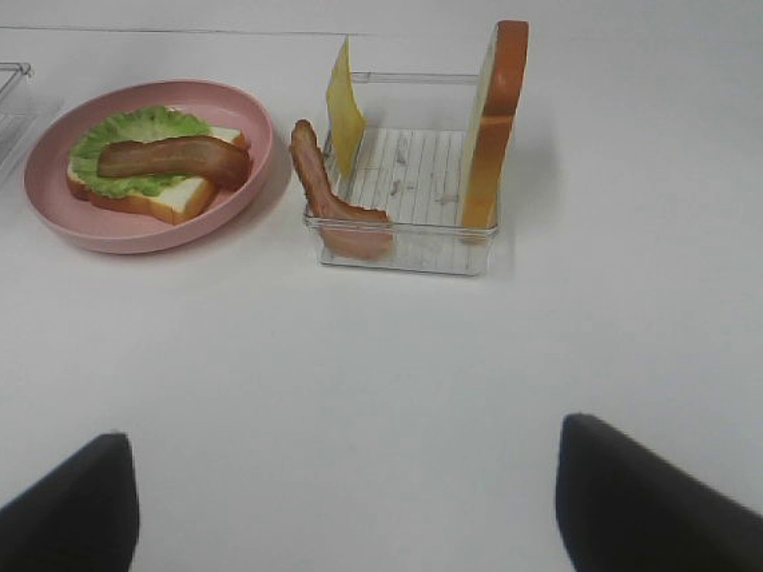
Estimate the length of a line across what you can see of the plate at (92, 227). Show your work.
Actual span ≈ 19.9 cm
Opposite edges: (28, 197), (272, 136)
Span in the image = √((272 − 28)² + (197 − 136)²) = 252 px
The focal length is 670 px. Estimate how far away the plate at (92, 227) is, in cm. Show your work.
Distance from the camera = focal length × actual span ÷ span in the image = 670 × 19.9 ÷ 252 = 52.9 cm
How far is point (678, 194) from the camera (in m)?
0.514
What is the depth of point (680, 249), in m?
0.477
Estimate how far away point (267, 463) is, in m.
0.390
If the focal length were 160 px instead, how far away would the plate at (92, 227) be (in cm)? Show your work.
Distance from the camera = focal length × actual span ÷ span in the image = 160 × 19.9 ÷ 252 = 12.6 cm
